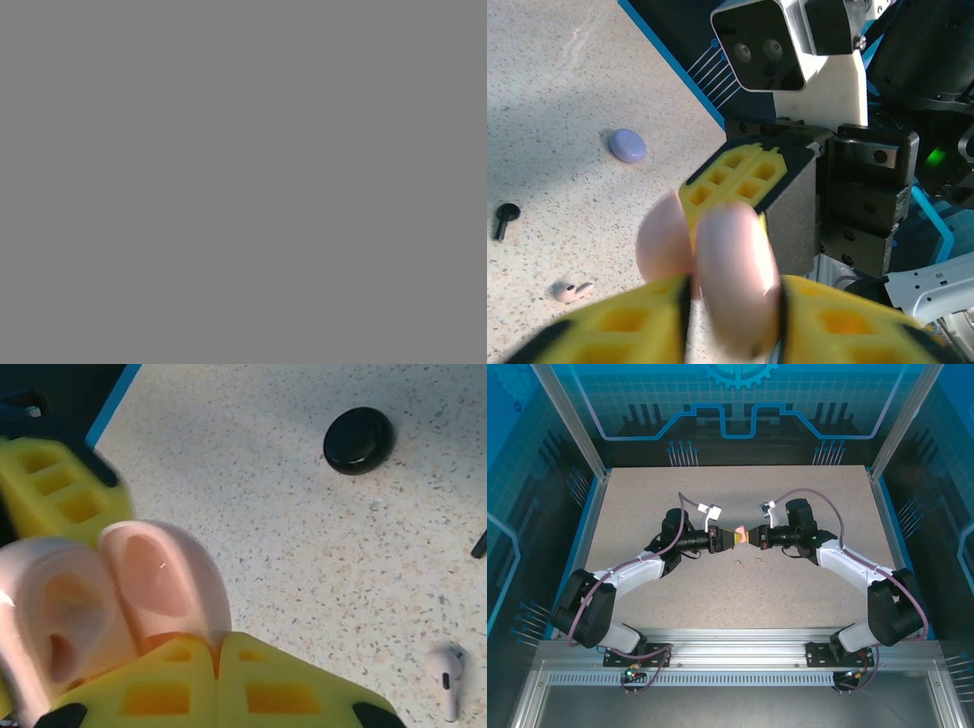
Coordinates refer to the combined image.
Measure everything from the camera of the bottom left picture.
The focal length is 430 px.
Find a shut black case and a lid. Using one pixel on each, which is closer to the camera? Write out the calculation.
Shut black case: at (360, 439), depth ≈ 28.6 cm
Lid: at (161, 581), depth ≈ 8.6 cm
Depths: 8.6 < 28.6
Answer: lid
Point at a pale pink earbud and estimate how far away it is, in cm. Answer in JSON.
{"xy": [448, 677], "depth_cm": 20.7}
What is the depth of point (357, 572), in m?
0.28
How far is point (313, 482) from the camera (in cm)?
32.6
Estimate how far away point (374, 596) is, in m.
0.26
